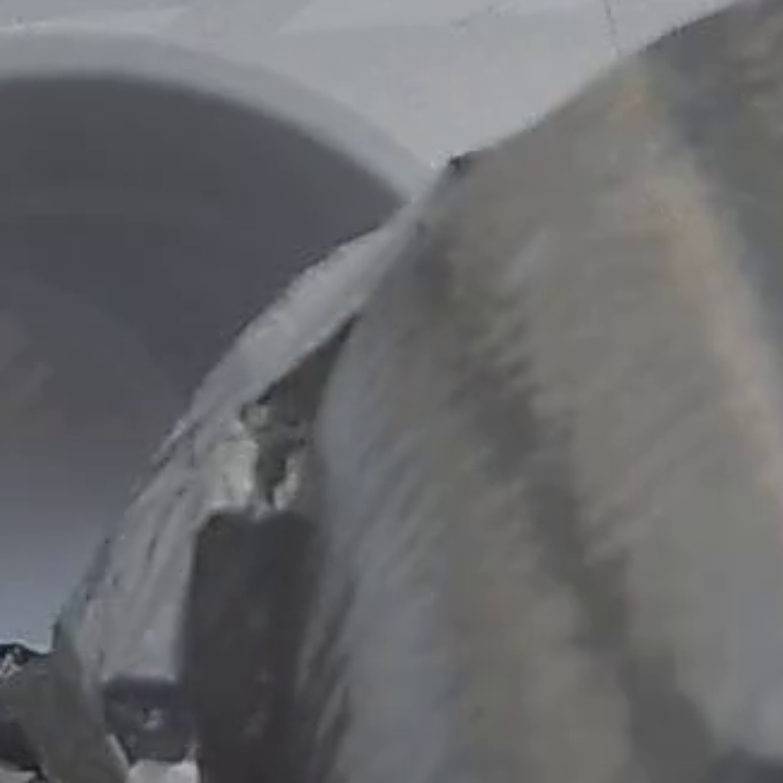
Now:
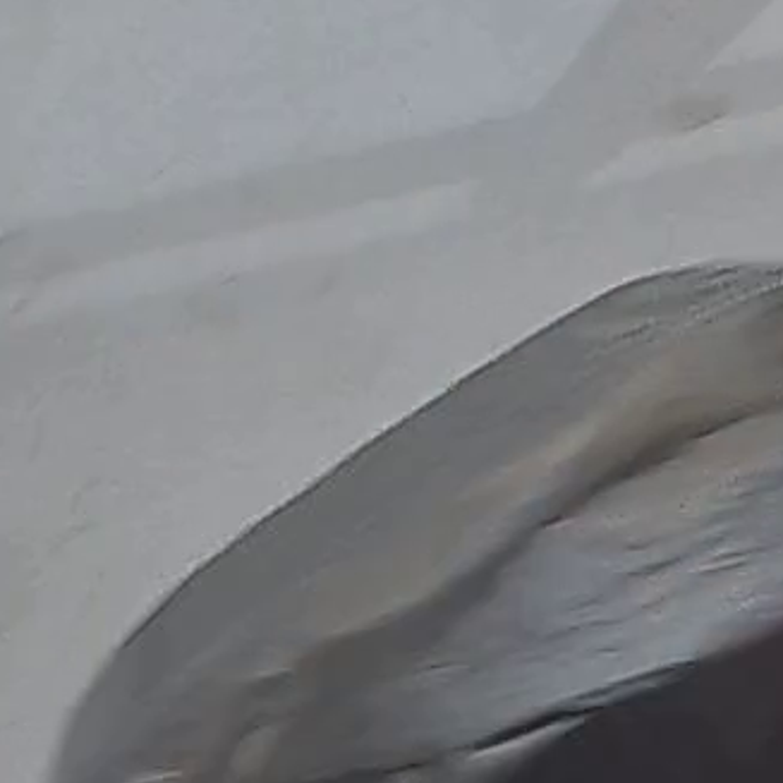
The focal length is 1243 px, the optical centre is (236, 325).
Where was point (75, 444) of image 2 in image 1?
out of view
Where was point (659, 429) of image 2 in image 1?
moved
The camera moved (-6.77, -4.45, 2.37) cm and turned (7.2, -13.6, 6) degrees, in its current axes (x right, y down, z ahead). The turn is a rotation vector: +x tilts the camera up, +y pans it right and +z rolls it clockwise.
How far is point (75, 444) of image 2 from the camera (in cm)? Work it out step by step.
Same point in image 1: out of view, so can't triangulate
Depth ≈ 45.7 cm
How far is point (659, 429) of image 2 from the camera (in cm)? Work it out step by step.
Same point in image 1: it moved, so can't triangulate
Depth ≈ 19.8 cm
